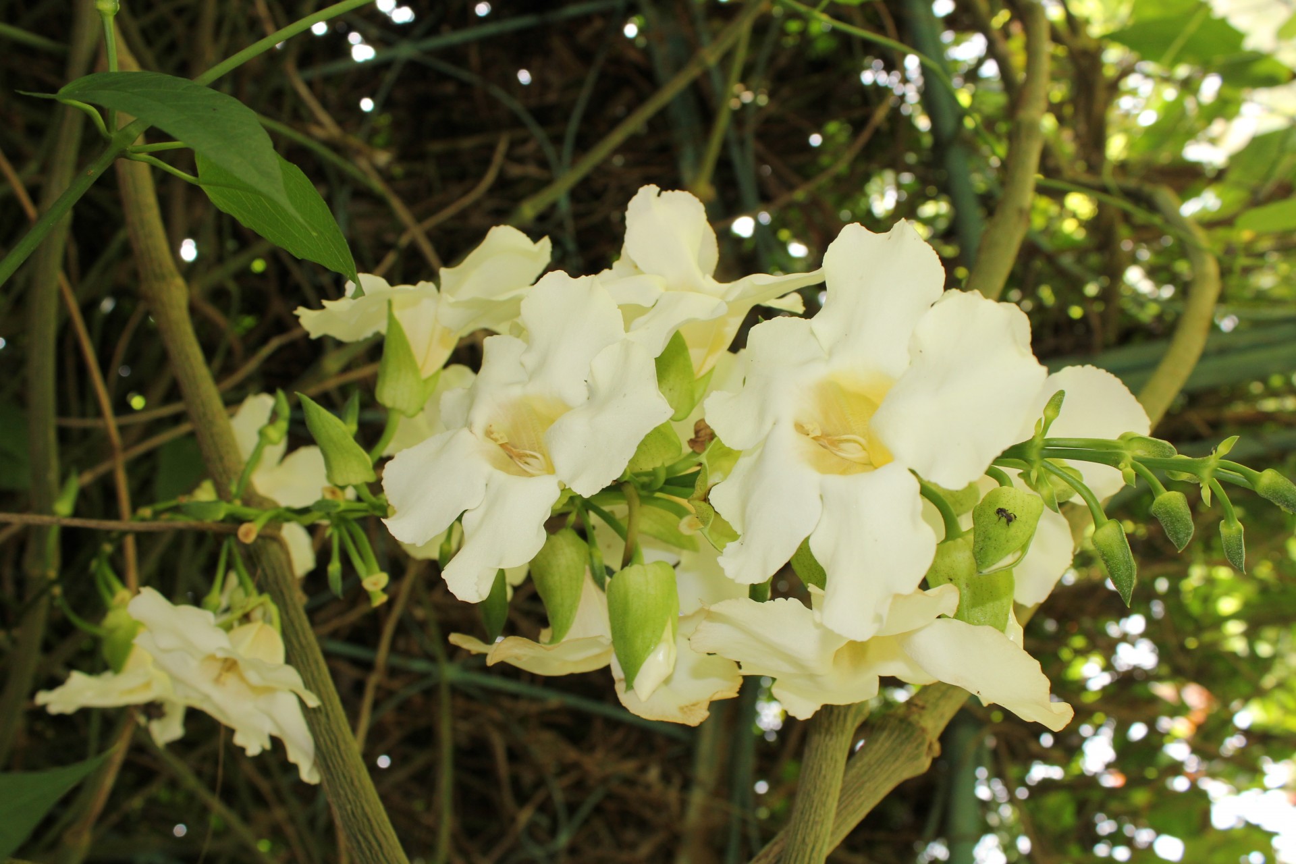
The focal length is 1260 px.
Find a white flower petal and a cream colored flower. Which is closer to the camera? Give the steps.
White flower petal: at (962, 390), depth ≈ 23.7 cm
Cream colored flower: at (442, 306), depth ≈ 30.6 cm
Depths: 23.7 < 30.6
Closer to the camera: white flower petal
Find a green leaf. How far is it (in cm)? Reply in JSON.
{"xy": [194, 123], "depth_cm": 22.8}
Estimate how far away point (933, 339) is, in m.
0.24
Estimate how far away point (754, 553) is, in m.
0.24
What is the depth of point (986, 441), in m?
0.23
